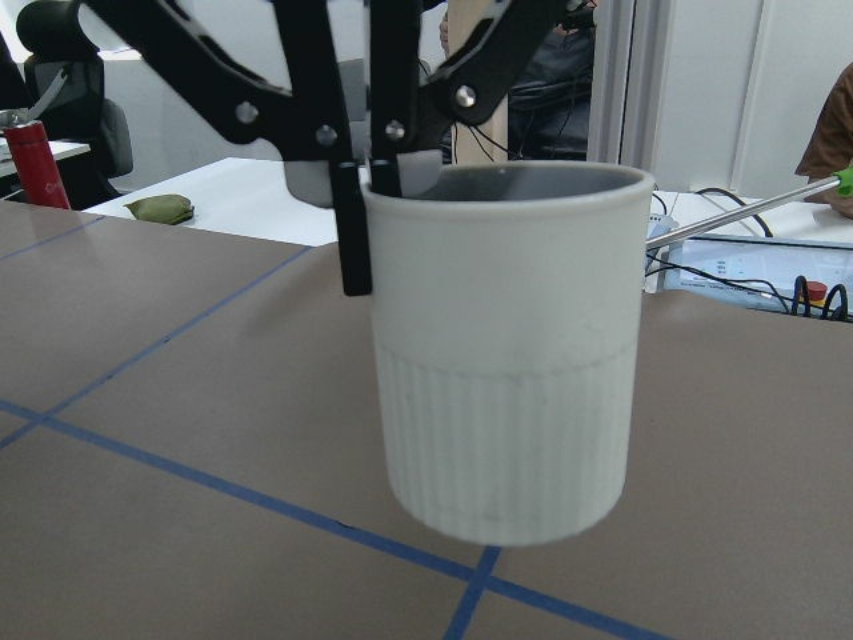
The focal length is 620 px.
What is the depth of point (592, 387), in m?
0.18
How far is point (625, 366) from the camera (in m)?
0.19
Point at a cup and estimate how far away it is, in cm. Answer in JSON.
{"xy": [508, 270], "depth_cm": 16.3}
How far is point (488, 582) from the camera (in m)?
0.36
